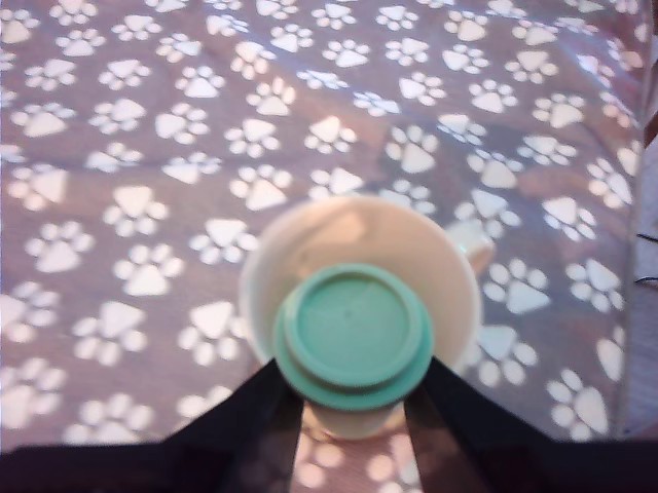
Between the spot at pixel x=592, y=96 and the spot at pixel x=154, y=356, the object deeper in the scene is the spot at pixel x=592, y=96.
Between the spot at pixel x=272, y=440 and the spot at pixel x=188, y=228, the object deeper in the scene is the spot at pixel x=188, y=228.
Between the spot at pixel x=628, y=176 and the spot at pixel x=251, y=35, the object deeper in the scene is the spot at pixel x=251, y=35.
